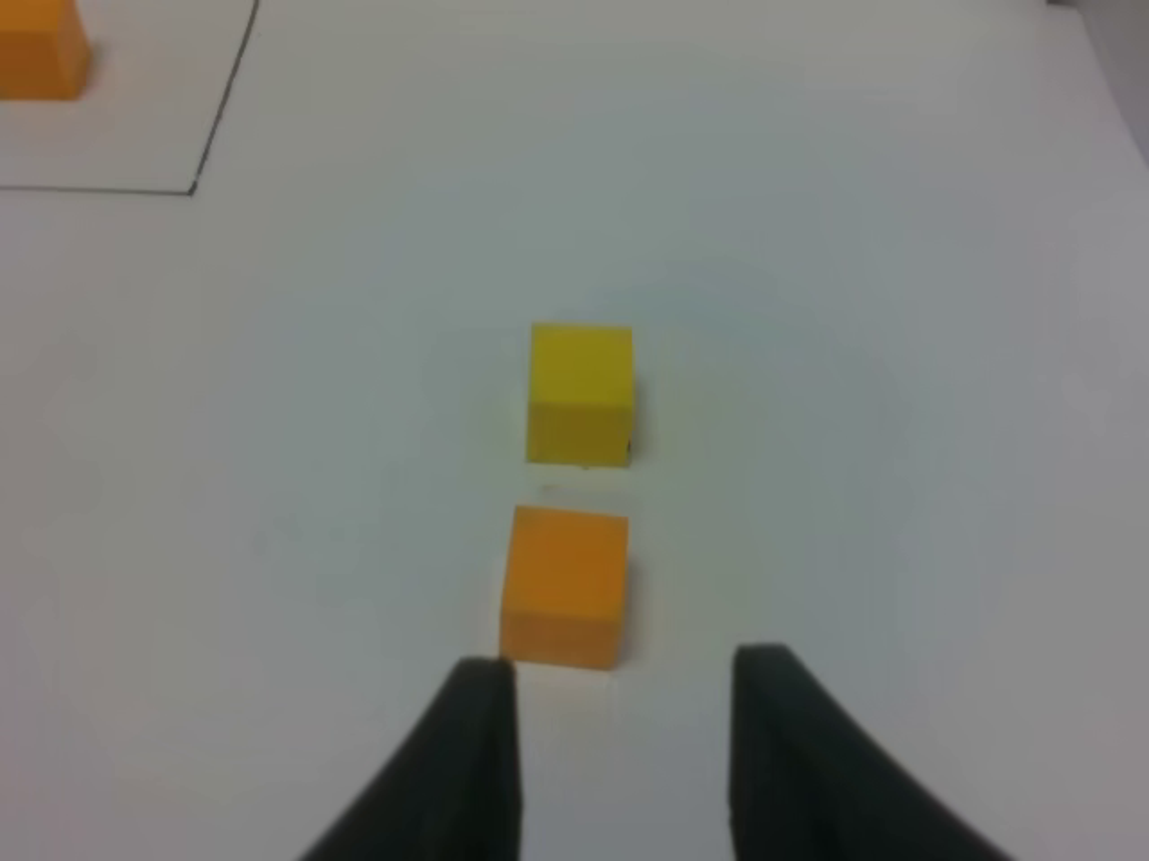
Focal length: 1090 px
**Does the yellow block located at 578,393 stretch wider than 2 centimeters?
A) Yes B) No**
A)

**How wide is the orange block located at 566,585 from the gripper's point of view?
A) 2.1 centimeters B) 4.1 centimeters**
B)

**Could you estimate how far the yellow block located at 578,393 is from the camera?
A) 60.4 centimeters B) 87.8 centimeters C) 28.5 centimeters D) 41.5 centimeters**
D)

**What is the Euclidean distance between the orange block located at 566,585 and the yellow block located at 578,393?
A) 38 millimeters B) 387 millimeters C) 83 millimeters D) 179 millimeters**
C)

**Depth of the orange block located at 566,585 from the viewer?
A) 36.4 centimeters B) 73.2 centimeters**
A)

